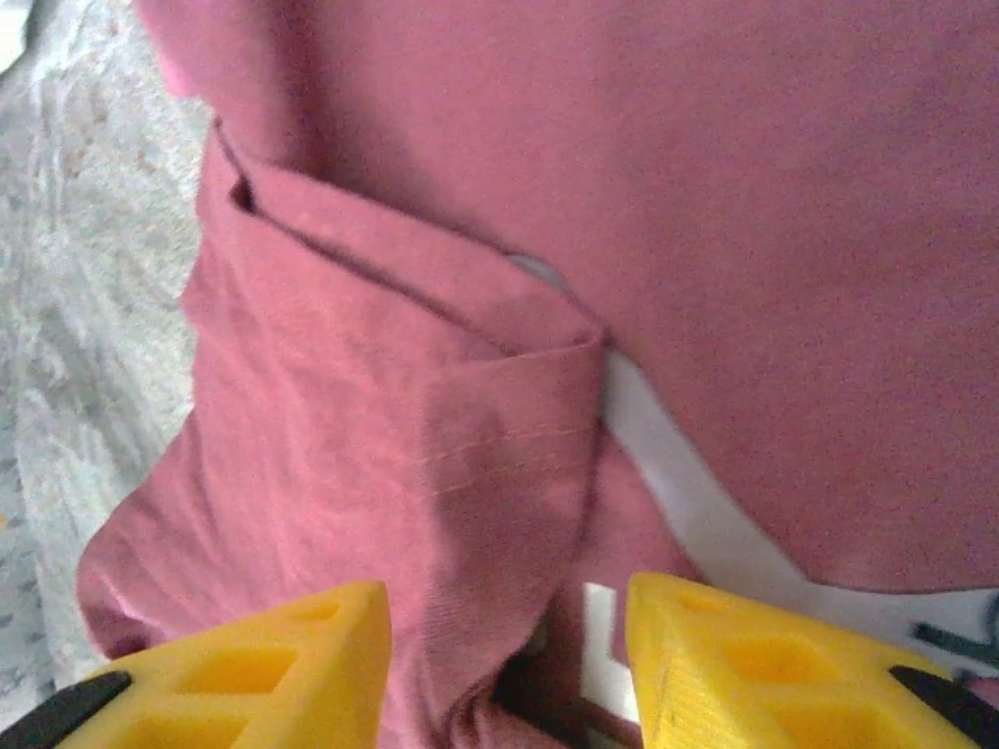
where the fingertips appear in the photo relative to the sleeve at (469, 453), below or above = below
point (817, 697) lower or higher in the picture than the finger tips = lower
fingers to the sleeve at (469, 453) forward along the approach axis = 2 centimetres
